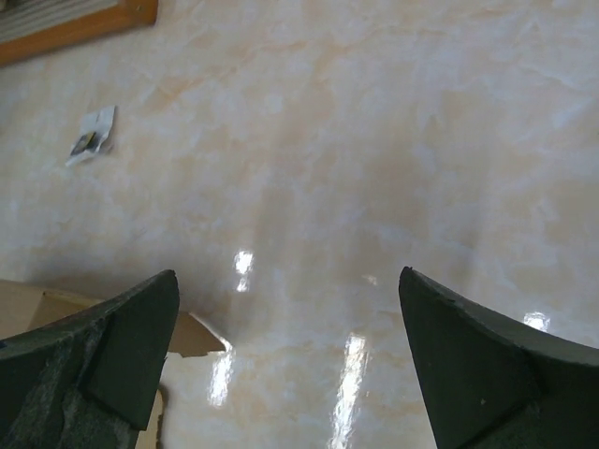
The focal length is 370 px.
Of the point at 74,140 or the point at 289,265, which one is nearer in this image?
the point at 289,265

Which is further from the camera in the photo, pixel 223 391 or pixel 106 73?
pixel 106 73

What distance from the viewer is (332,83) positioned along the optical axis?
283 mm

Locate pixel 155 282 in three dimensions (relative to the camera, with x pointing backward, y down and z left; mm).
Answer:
(-124, 18, 49)

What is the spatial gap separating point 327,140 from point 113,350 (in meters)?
0.221

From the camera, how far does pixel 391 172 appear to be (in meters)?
0.257

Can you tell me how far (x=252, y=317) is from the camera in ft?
0.935

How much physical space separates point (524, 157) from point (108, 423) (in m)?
0.249

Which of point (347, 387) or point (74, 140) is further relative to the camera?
point (74, 140)

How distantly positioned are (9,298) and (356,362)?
250mm

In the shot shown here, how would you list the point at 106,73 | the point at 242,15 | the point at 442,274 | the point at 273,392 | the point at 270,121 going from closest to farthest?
1. the point at 442,274
2. the point at 273,392
3. the point at 270,121
4. the point at 242,15
5. the point at 106,73

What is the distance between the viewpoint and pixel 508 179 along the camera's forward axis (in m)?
0.228

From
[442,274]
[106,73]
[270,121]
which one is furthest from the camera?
[106,73]

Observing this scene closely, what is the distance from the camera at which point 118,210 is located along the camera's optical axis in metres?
0.355

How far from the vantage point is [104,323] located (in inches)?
3.53

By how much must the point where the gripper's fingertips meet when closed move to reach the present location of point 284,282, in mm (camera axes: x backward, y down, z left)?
(-129, 22, 8)

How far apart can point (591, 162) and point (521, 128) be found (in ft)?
0.139

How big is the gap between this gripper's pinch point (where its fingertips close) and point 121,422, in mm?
75

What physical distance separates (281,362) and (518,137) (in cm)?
22.1

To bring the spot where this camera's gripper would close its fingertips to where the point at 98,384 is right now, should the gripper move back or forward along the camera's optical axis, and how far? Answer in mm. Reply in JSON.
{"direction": "back", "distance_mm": 63}

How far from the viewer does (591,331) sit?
0.203 meters

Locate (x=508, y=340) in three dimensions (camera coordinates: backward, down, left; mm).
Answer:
(-80, 25, -46)

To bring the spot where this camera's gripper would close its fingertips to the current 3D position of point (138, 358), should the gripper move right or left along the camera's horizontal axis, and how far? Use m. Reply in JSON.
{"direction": "left", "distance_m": 0.044}

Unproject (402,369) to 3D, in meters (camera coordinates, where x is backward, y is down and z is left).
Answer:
(-0.238, 0.092, -0.068)

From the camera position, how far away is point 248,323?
28.6cm

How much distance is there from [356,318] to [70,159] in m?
0.321

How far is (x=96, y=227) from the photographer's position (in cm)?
36.4
